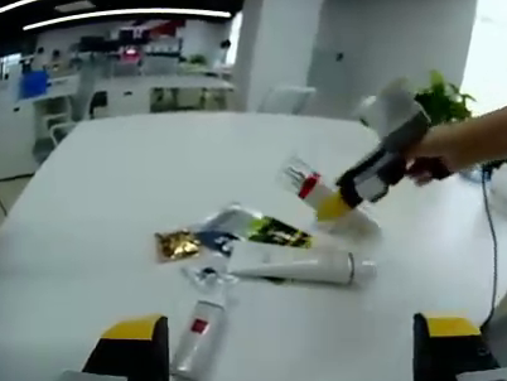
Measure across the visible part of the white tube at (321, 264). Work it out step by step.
Real size ≈ 18.7 cm
Opposite edges: (230, 257), (373, 269)
Size in pixels = √((373 - 230)² + (269 - 257)²) = 144 px
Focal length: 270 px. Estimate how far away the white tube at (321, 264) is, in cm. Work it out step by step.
Distance from the camera = focal length × real size / size in pixels = 270 × 18.7 / 144 = 35.1 cm
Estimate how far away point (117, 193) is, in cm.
43.2
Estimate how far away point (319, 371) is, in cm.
22.0
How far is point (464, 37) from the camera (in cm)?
167.1
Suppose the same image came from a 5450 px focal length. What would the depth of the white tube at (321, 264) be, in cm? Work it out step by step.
Distance from the camera = focal length × real size / size in pixels = 5450 × 18.7 / 144 = 707.7 cm
